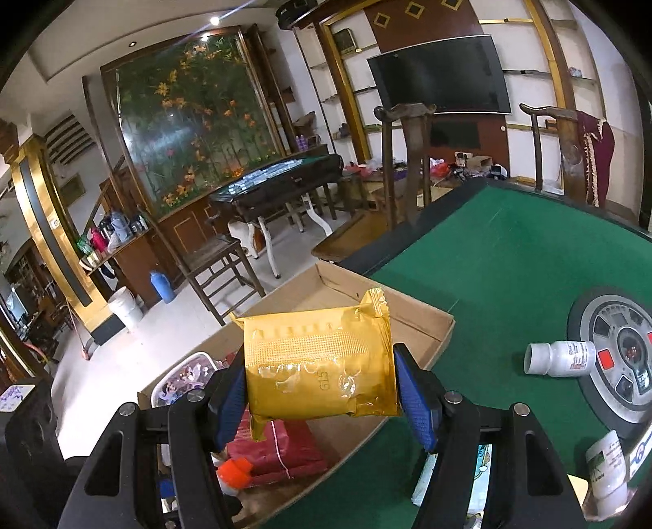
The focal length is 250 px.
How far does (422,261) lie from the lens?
35.8 centimetres

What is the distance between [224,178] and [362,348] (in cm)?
306.9

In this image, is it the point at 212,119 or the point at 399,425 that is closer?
the point at 399,425

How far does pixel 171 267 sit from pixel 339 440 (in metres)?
2.80

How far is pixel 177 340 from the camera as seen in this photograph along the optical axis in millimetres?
1651

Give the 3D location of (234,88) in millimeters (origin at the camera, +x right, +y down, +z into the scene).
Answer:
(-1079, -2368, 2262)

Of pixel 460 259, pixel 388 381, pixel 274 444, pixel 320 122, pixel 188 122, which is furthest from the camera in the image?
pixel 320 122

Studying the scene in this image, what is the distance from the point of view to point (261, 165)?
9.522ft

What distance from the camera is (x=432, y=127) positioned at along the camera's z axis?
1.86m

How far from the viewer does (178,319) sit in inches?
74.48

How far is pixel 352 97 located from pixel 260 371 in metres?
2.99

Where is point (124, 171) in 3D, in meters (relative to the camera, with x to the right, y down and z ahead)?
(-2.151, -1.188, 1.881)

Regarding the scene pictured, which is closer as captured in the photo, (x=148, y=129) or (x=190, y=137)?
(x=148, y=129)

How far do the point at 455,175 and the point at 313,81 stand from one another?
2000 millimetres

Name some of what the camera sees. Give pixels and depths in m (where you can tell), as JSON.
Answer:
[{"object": "round control panel", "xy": [624, 354]}, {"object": "white bottle", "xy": [558, 358]}, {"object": "gold foil packet", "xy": [322, 366], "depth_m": 0.096}, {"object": "green table", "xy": [509, 265], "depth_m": 0.289}]

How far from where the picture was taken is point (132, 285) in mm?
2104

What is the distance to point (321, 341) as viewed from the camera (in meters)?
0.10

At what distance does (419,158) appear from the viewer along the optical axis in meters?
0.74
